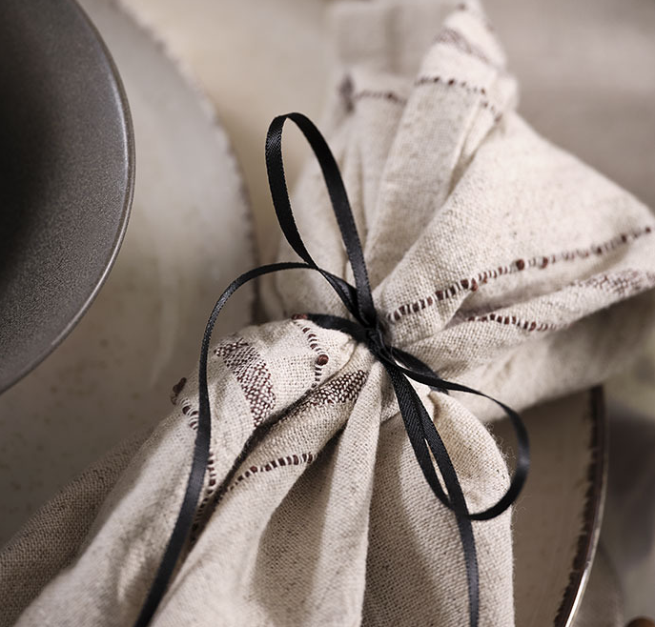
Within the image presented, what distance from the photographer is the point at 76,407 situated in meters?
0.42

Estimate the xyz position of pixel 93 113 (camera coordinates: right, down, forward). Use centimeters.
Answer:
(-9, -8, 38)

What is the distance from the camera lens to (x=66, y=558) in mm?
356

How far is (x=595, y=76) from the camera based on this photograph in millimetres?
673

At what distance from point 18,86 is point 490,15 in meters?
0.40

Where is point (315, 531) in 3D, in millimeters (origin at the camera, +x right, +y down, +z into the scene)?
(-5, 79, 358)

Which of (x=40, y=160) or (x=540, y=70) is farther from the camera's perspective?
(x=540, y=70)

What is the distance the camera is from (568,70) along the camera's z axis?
67 cm

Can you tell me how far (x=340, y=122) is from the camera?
46 centimetres

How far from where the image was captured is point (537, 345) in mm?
418

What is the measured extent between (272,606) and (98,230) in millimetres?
147

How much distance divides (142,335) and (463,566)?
17 centimetres

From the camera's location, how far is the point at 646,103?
670 millimetres

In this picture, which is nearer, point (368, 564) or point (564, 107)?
point (368, 564)

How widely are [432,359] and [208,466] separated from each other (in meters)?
0.10

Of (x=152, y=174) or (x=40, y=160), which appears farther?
(x=152, y=174)

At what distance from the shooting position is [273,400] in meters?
0.35

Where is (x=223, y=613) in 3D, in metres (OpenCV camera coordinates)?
(-0.03, 0.10, 0.32)

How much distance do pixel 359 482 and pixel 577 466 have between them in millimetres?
132

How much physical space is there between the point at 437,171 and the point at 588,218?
0.23ft

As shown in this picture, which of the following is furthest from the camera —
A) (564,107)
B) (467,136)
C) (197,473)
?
(564,107)

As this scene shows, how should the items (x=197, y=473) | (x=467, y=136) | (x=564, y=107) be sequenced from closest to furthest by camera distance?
(x=197, y=473), (x=467, y=136), (x=564, y=107)

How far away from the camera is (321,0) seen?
0.53m
